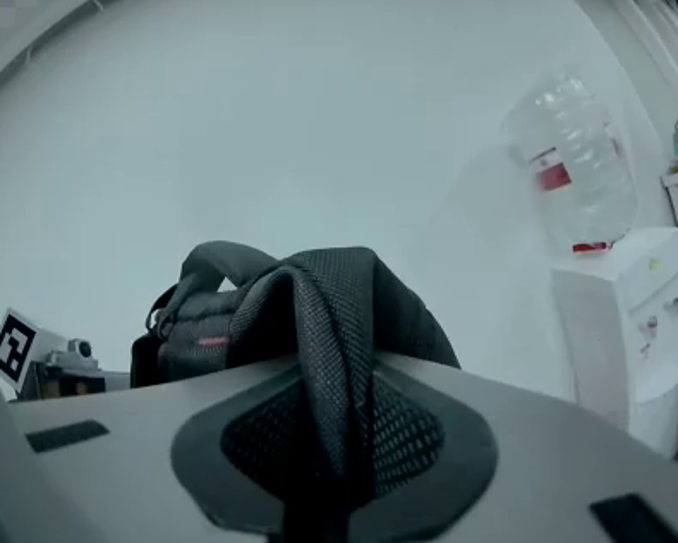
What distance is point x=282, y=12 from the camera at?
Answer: 27.0 in
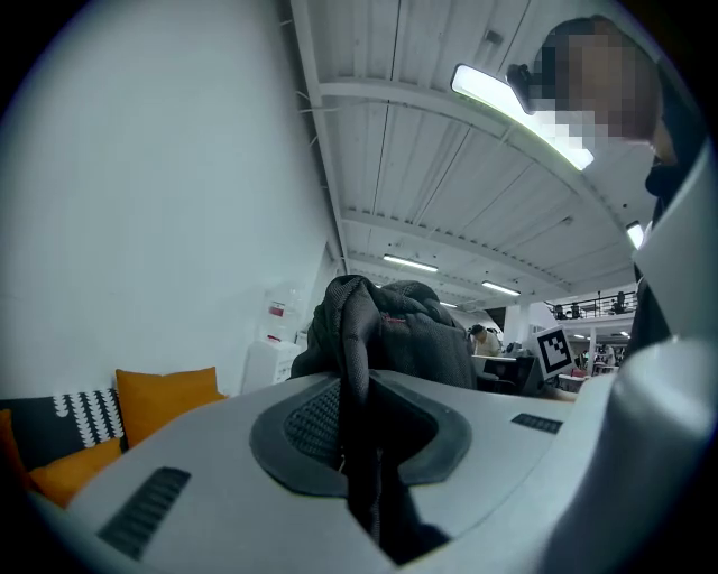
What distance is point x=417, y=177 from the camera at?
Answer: 67.9 in
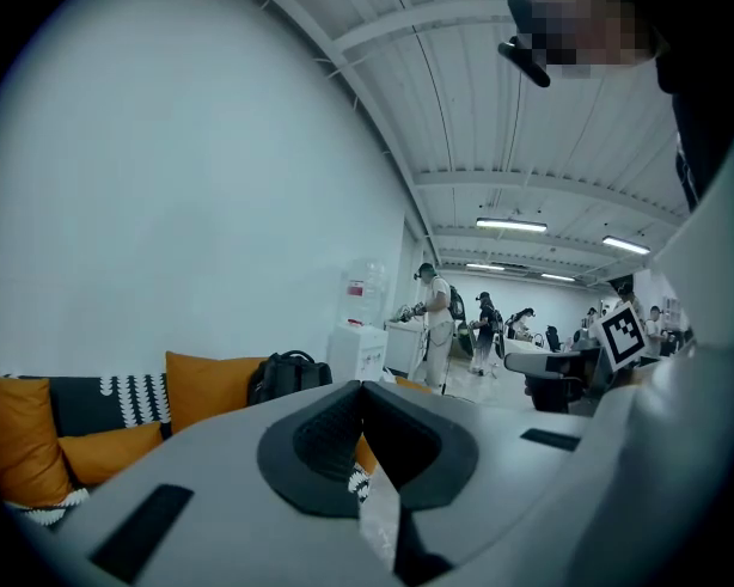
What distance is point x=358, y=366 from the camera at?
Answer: 43.9 in
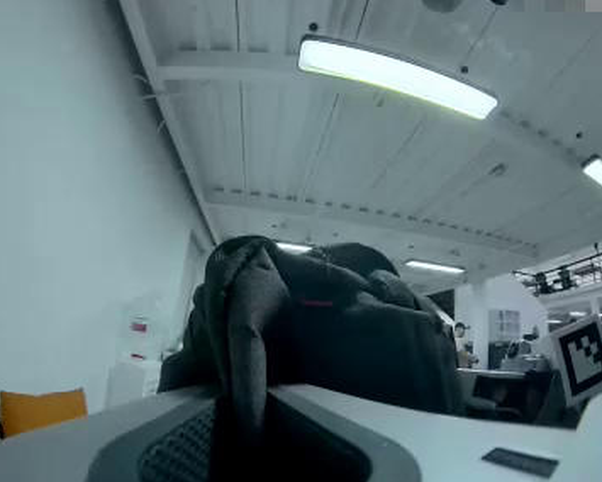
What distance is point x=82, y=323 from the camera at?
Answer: 42.1 in
